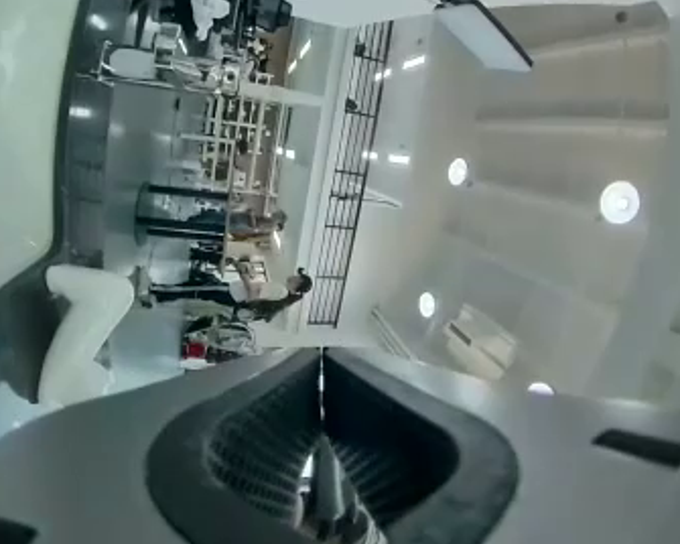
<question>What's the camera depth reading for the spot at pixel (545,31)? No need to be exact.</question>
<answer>Approximately 4.2 metres.</answer>
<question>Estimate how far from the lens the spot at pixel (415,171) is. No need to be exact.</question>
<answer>Approximately 6.6 metres.</answer>
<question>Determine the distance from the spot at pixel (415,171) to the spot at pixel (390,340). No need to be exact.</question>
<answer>Approximately 4.0 metres.</answer>
